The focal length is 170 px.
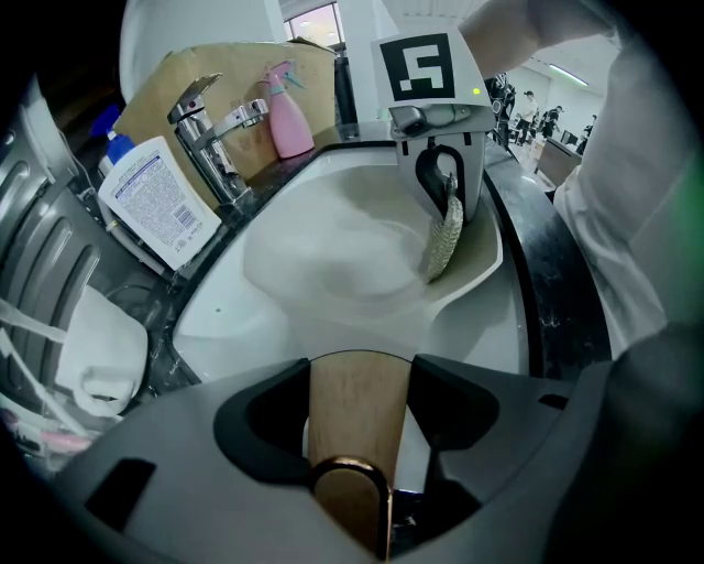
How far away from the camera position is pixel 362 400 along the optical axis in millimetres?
64

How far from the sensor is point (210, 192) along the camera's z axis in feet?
0.68

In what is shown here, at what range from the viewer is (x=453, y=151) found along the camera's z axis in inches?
4.97

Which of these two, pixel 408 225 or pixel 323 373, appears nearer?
pixel 323 373

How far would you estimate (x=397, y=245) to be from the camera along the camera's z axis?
256mm

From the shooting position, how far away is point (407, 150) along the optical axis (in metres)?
0.15

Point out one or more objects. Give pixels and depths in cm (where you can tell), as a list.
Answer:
- scrubber (443, 236): 15.3 cm
- chrome tap (210, 127)

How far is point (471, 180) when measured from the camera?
13.4 cm

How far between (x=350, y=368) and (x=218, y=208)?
312mm

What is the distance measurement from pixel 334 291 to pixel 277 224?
126 mm

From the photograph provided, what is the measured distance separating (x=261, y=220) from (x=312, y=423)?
0.779 ft

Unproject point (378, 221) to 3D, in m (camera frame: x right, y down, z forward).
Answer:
(0.045, -0.099, 0.280)

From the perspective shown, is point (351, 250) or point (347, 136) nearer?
point (351, 250)

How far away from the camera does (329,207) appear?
0.27 m

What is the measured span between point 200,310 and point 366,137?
1.488ft

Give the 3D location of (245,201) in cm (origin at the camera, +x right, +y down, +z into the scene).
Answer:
(-16.6, -12.0, 21.8)

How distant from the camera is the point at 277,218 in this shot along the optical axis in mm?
222

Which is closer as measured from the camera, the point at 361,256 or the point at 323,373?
the point at 323,373
